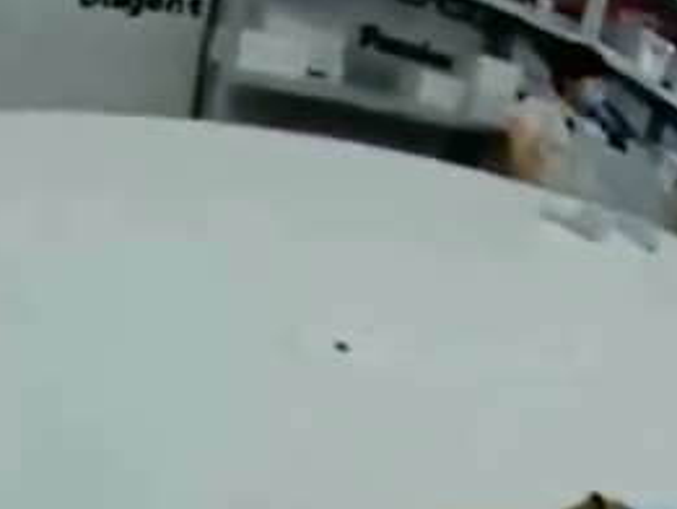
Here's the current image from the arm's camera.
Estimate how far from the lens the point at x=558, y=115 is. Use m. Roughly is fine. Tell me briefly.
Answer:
1.9 m or so.
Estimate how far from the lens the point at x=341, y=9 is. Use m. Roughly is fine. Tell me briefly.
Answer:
2.4 m or so.
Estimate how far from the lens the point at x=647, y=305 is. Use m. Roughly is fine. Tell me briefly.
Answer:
0.7 m or so.
